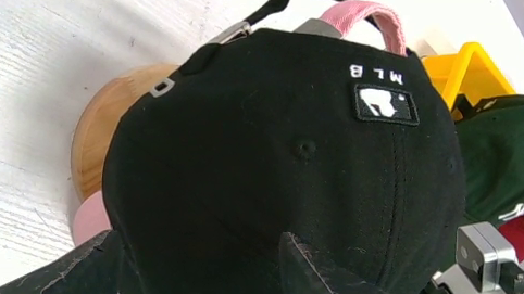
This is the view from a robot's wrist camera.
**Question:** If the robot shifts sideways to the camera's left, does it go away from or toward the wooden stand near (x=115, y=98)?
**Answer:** Toward.

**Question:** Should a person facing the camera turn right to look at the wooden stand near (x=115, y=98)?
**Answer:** Yes.

